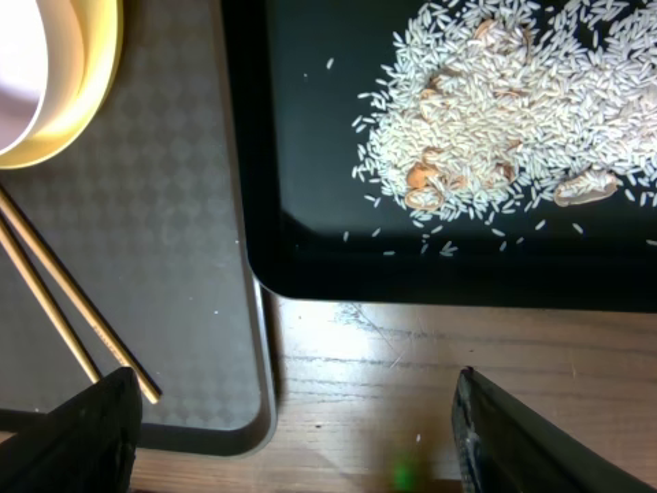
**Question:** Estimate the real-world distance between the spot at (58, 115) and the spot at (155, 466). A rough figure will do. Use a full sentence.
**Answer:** The straight-line distance between the spot at (58, 115) and the spot at (155, 466) is 29 centimetres.

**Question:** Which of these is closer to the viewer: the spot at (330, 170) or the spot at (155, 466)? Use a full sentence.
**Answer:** Of the spot at (330, 170) and the spot at (155, 466), nearest the camera position is the spot at (330, 170).

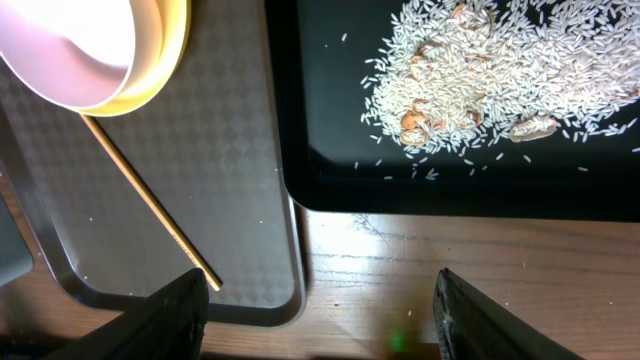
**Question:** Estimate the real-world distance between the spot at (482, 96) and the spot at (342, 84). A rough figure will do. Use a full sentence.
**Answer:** The straight-line distance between the spot at (482, 96) and the spot at (342, 84) is 10 centimetres.

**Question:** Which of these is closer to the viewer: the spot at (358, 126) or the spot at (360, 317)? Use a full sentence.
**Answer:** Of the spot at (358, 126) and the spot at (360, 317), nearest the camera position is the spot at (358, 126).

